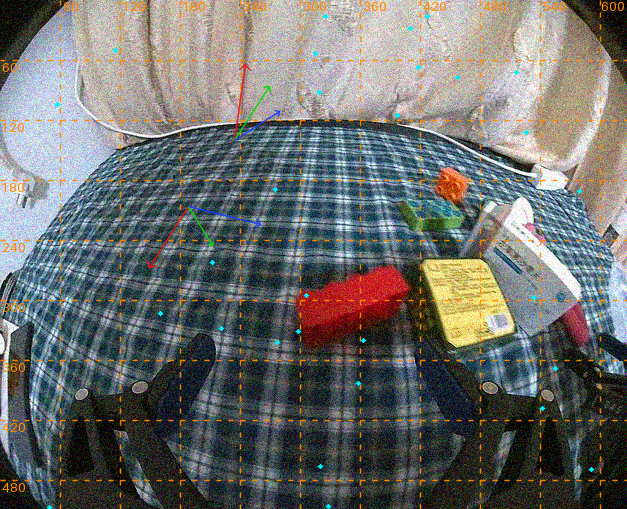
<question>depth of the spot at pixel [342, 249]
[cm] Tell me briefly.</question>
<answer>Somewhere near 19.3 centimetres.</answer>
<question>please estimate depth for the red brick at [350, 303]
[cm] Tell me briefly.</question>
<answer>Approximately 12.8 centimetres.</answer>
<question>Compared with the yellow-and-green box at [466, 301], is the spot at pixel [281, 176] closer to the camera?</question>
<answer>nope</answer>
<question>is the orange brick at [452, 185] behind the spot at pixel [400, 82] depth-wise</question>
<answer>nope</answer>
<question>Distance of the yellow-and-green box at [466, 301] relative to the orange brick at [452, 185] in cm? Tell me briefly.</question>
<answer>~16.6 centimetres</answer>
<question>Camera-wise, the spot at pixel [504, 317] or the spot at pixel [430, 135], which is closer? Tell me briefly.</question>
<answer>The spot at pixel [504, 317], I think.</answer>
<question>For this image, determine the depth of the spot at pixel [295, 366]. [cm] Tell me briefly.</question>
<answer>Estimated at 13.5 centimetres.</answer>
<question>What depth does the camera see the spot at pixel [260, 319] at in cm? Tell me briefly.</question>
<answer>15.3 centimetres, roughly.</answer>
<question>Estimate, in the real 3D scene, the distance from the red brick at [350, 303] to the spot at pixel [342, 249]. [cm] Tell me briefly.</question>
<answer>Somewhere around 7.3 centimetres.</answer>
